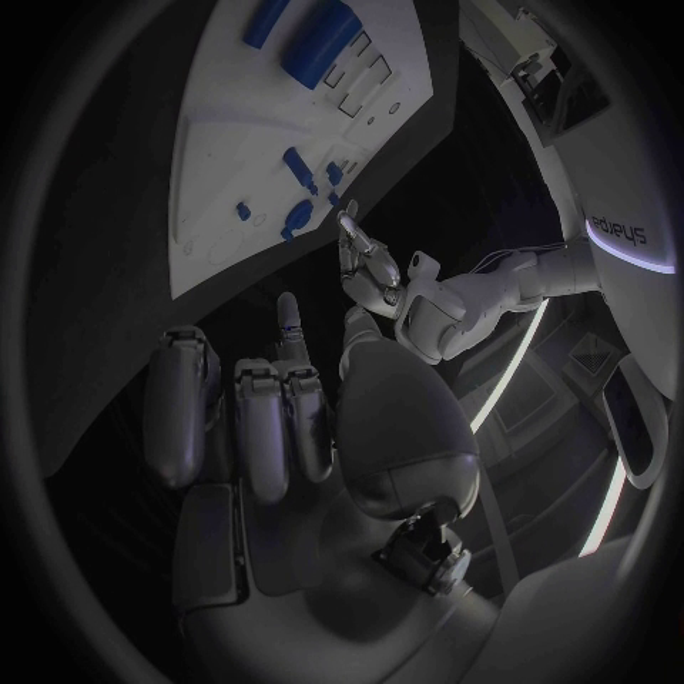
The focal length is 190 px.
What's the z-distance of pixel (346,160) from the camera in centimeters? Its depth is about 28.1 centimeters.
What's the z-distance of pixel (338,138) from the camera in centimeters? Its depth is about 21.8 centimeters.
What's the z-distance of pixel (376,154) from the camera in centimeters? Its depth is about 34.4 centimeters.
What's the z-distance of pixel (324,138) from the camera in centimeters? Its depth is about 20.0 centimeters.
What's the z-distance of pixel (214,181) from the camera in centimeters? Its depth is about 12.8 centimeters.
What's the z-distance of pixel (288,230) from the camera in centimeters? Its depth is about 35.0 centimeters.
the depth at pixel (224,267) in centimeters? Pixel (224,267) sits about 28.6 centimeters away.
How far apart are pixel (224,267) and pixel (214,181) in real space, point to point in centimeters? About 18.0 centimeters.
